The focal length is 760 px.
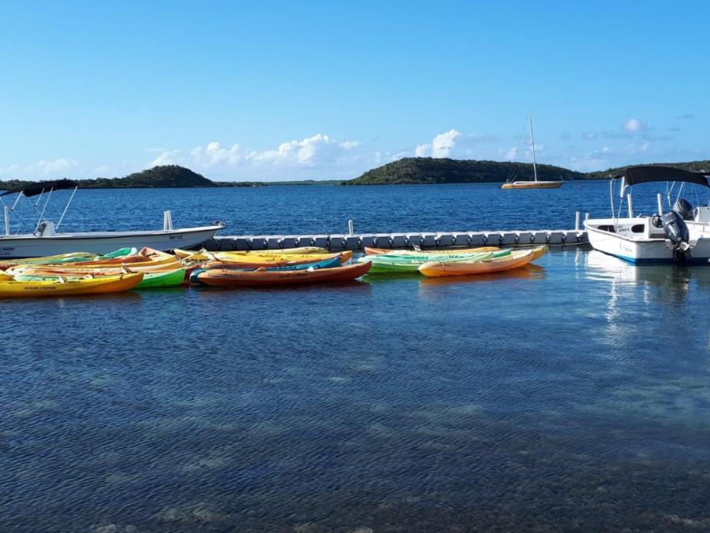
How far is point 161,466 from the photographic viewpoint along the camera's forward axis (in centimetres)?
952

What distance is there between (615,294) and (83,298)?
16893 mm

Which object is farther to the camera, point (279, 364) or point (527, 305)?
point (527, 305)

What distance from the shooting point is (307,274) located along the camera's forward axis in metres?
26.4

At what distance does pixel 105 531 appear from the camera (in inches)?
309

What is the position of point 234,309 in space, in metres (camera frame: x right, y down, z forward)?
(-3.47, 1.25, 22.06)

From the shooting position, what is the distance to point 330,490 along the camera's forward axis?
8637 millimetres

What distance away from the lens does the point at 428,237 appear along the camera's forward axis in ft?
125

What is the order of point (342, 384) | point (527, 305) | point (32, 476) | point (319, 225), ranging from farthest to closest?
1. point (319, 225)
2. point (527, 305)
3. point (342, 384)
4. point (32, 476)

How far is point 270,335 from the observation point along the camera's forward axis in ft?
59.0

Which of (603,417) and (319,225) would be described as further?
(319,225)

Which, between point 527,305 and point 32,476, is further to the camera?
point 527,305

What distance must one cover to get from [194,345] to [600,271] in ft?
58.6

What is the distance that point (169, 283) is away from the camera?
1053 inches

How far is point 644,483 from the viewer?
28.1 ft

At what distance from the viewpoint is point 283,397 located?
12478mm

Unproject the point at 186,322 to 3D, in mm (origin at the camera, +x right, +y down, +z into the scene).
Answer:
(-4452, 1472, 20178)

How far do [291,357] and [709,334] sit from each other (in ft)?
30.3

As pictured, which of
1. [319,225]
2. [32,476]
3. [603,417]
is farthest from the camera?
[319,225]

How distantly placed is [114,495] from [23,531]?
3.44 ft

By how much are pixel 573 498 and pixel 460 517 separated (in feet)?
4.31

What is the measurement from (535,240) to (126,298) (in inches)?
876

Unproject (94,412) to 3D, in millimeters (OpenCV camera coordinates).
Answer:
(-4037, 2258, 11931)
